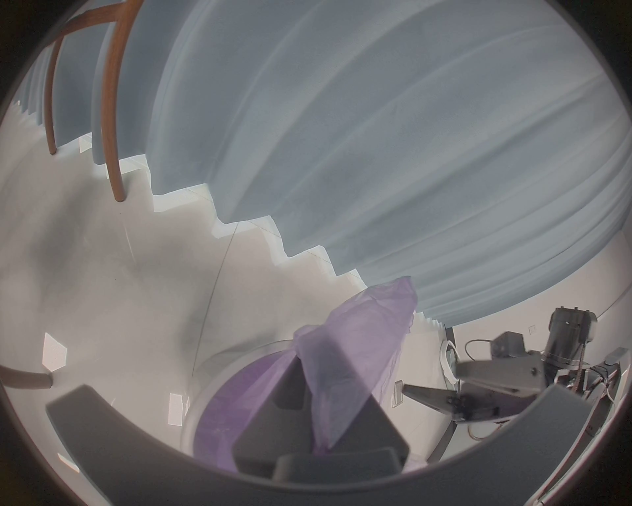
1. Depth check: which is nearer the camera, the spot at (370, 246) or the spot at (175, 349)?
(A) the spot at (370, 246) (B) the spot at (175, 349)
(B) the spot at (175, 349)
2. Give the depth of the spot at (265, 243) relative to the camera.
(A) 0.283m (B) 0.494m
(B) 0.494m
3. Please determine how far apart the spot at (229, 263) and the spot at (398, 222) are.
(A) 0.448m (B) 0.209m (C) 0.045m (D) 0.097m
(A) 0.448m
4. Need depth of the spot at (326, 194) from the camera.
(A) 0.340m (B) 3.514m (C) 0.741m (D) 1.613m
(A) 0.340m
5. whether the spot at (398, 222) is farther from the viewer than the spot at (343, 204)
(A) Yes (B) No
(A) Yes
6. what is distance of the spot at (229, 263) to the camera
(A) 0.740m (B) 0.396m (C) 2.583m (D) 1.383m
(B) 0.396m
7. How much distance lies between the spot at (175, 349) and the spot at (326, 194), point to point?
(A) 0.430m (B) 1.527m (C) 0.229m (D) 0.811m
(A) 0.430m
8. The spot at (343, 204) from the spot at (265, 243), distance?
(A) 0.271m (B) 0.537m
(A) 0.271m
